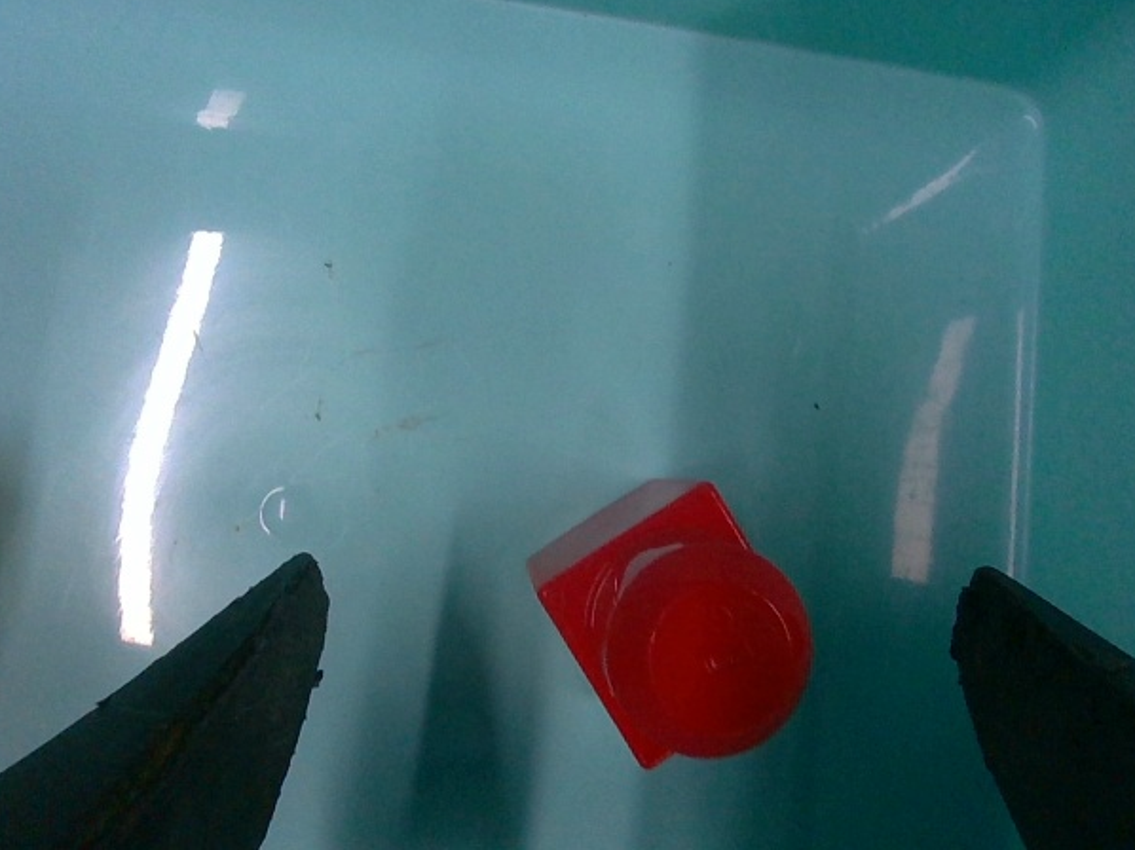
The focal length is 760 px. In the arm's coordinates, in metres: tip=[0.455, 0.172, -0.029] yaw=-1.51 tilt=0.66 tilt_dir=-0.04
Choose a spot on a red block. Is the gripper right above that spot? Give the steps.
Red block: pixel (680, 623)
Going straight down, the gripper lands at: (630, 586)
Gap right in the picture ≈ 0.005 m
Gap up in the picture ≈ -0.003 m
Picture right, in the arm's axes = (cos(yaw), sin(yaw)) = (cos(-1.51), sin(-1.51)) = (0.061, -0.998)
Picture up, in the arm's axes = (-sin(yaw), cos(yaw)) = (0.998, 0.061)
Move = gap right × picture right + gap up × picture up = 0.005 × (0.061, -0.998) + (-0.003) × (0.998, 0.061) = (-0.003, -0.005) m
New position = tip + move = (0.455, 0.172) + (-0.003, -0.005) = (0.452, 0.167) m
Length of the move = √((-0.003)² + (-0.005)²) = 0.006 m
Lined up (within 0.02 m)? 0.006 < 0.02, so yes
